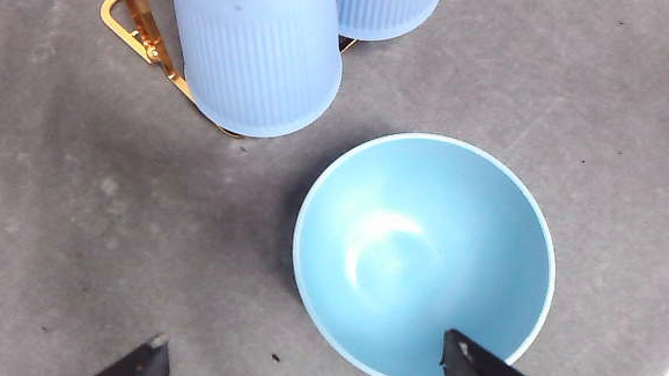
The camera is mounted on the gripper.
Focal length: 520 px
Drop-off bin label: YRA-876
[request] With respect to the gripper, is the bowl at pixel x=427, y=258 located on the left or on the right?
[reply] Right
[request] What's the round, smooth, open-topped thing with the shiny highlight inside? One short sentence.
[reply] It's a light blue bowl.
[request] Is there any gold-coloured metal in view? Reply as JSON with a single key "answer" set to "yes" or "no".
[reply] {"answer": "yes"}
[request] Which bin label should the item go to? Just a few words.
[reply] Bin YRA-876
[request] Can you tell how far the bowl at pixel x=427, y=258 is from the camera?
[reply] 0.301 meters
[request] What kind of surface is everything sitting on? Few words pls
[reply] A mottled grey surface
